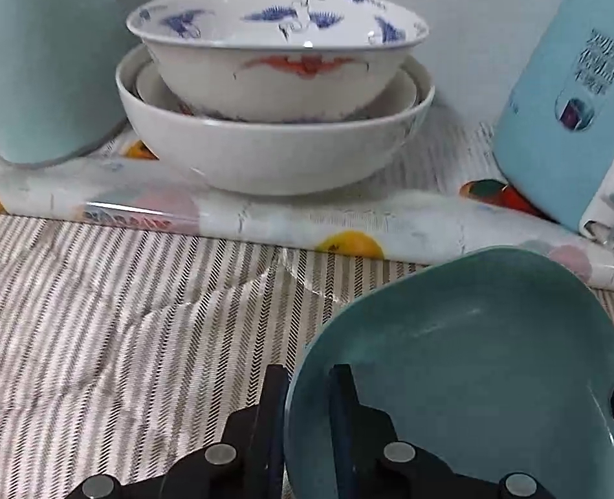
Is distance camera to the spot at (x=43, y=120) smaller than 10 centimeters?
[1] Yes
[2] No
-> [2] No
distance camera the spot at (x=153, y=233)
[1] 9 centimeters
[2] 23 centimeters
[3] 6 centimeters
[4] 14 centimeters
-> [2] 23 centimeters
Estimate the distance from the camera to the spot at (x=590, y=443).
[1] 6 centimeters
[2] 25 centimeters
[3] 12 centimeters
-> [3] 12 centimeters
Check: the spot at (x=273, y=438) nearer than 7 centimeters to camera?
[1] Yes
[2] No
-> [2] No
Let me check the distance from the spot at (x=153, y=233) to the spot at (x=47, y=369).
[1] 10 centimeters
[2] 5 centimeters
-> [1] 10 centimeters
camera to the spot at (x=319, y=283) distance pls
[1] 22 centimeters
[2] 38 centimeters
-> [1] 22 centimeters
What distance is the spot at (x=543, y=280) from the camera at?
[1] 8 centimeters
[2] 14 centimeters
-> [2] 14 centimeters
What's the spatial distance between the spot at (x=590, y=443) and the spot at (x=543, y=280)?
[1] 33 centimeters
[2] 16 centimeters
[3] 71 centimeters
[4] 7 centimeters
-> [4] 7 centimeters
